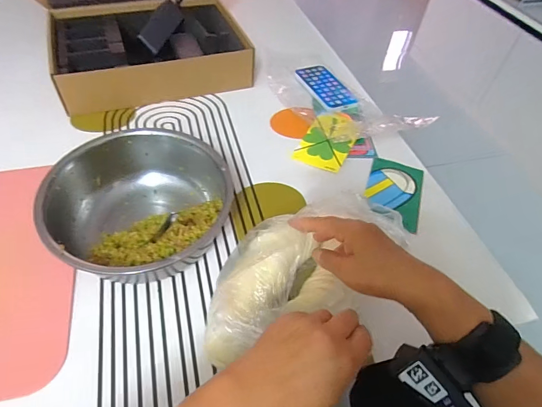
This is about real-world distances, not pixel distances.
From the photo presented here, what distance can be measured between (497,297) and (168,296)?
17.46 inches

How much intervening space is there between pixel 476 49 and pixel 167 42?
4.268 feet

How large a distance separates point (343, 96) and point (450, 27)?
3.926ft

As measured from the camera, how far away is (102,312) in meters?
0.421

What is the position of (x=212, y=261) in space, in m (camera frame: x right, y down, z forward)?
(-0.077, 0.076, 0.474)

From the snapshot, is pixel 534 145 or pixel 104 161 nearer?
pixel 104 161

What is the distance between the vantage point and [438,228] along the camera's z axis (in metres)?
0.574

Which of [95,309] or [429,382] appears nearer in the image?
[429,382]

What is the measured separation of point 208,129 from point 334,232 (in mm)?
394

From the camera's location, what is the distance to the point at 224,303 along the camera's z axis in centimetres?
36.9

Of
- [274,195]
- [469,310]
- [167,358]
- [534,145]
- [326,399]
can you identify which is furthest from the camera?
[534,145]

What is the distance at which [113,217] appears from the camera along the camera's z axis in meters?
0.507

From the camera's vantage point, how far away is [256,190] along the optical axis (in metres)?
0.560

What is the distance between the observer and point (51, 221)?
1.440 ft

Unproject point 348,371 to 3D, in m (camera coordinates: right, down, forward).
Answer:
(0.054, 0.119, 0.256)

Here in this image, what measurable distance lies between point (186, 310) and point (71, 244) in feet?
0.569

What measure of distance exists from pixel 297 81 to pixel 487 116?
114.6 centimetres

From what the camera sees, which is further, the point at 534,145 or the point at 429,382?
the point at 534,145

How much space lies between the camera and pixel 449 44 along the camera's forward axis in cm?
161.6

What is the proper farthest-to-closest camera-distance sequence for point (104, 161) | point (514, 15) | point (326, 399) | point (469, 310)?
point (514, 15) > point (104, 161) > point (469, 310) > point (326, 399)

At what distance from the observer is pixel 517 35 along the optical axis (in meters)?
1.252

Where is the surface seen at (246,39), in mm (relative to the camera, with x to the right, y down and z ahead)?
(-50, -325, 721)

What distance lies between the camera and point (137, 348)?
400 mm
